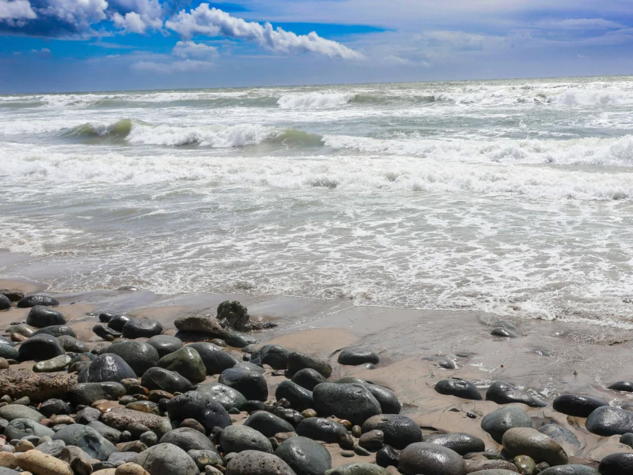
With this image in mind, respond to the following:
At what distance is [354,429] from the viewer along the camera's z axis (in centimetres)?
363

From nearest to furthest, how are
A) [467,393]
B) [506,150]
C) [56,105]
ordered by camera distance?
[467,393], [506,150], [56,105]

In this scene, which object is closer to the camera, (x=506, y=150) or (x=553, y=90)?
(x=506, y=150)

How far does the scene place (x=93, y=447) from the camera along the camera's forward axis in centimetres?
311

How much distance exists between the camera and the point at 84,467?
276cm

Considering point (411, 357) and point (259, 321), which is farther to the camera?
point (259, 321)

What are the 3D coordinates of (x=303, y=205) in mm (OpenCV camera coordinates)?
(-236, -597, 10641)

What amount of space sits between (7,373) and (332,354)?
8.19 feet

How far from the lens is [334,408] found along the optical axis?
12.4 ft

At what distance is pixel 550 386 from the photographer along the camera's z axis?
426 centimetres

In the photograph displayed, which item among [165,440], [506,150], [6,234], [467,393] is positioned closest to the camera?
[165,440]

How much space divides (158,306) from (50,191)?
836 cm

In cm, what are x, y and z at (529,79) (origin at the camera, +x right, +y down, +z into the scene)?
(2716, -2005, 7236)

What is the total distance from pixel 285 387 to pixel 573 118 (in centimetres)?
2285

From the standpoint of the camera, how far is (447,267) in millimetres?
6831

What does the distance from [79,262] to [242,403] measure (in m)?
4.58

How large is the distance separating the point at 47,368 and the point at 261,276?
2823 mm

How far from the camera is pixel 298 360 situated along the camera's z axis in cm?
454

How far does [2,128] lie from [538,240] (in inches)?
1105

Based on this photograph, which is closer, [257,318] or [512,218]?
[257,318]

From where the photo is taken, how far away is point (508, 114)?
25.2 meters

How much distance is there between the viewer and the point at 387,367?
15.3 ft

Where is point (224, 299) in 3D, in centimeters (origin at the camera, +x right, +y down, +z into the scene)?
(-100, 67, 619)
